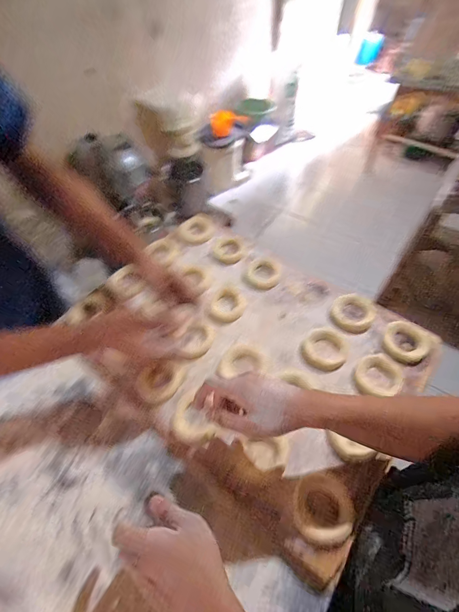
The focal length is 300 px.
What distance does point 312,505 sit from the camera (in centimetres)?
40.1

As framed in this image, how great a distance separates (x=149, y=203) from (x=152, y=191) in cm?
11.4

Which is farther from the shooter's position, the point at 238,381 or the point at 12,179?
the point at 12,179

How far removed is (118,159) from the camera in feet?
4.956

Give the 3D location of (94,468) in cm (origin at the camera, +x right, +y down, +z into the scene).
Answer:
(-20.9, 25.2, 46.5)

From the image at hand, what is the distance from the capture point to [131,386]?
0.513 metres

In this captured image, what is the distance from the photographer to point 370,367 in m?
0.518

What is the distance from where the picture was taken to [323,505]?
400mm

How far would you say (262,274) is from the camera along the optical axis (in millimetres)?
649

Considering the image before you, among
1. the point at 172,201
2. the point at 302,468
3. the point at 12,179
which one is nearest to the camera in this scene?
the point at 302,468

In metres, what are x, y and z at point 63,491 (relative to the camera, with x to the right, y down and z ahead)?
(-0.247, 0.276, 0.448)

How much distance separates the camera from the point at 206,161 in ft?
6.779

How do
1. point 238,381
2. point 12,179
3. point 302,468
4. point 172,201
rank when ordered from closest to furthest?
point 238,381, point 302,468, point 12,179, point 172,201

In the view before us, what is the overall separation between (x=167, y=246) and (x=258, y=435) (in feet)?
1.588

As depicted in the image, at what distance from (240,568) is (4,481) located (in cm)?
36.9

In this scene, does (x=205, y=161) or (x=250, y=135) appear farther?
(x=250, y=135)

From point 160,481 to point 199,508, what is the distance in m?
0.071

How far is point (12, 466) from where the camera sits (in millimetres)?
467

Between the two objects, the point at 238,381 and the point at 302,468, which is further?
the point at 302,468

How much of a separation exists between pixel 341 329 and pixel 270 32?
2382mm

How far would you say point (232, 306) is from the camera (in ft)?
1.964

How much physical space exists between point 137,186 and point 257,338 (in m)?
1.409

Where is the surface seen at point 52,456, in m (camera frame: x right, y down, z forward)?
(-0.280, 0.239, 0.476)
